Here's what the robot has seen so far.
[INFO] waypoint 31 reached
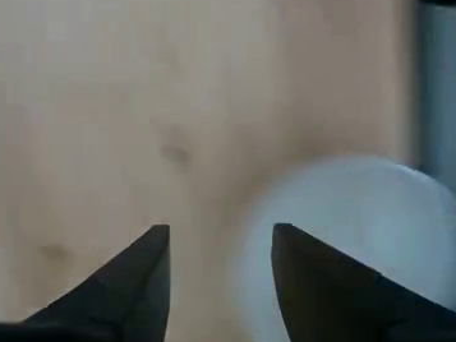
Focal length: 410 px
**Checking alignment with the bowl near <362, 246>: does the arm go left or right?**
right

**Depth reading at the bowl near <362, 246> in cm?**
about 34.2 cm

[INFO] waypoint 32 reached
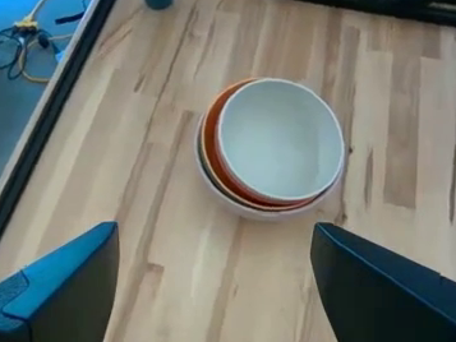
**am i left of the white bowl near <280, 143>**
yes

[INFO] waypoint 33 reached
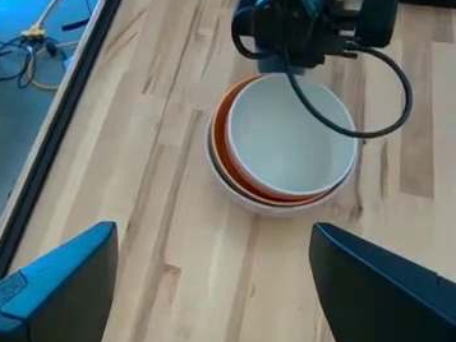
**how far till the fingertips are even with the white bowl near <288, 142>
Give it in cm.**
about 39.1 cm

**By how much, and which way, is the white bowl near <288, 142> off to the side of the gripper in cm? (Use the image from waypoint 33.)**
right by 12.8 cm

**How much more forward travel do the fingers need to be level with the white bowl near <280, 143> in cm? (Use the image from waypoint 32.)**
about 39.5 cm

